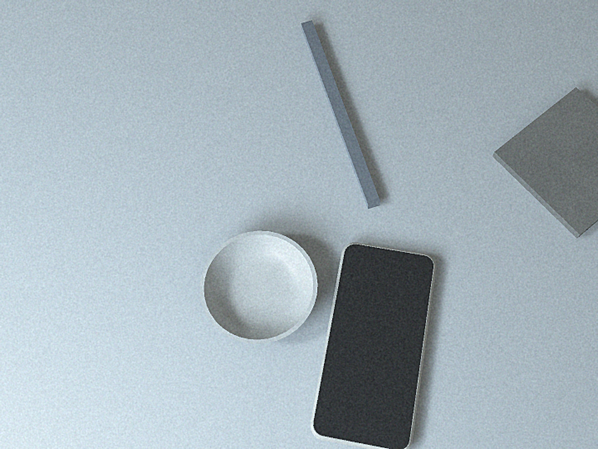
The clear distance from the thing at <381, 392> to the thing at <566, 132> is 92 mm.
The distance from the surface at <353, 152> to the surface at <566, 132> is 161 mm.
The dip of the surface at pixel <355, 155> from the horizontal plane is 1°.
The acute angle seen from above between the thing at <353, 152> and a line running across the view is 73°.
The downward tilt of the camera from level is 68°.
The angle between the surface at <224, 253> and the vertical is 32°.
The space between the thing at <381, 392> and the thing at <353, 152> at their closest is 30 mm.
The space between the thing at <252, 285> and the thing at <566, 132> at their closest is 164 mm.
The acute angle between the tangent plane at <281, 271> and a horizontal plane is 4°.
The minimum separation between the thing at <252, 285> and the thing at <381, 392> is 15 mm.
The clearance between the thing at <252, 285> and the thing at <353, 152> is 62 mm.
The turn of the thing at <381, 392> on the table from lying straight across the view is 79°.
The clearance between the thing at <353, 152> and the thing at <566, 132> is 94 mm.
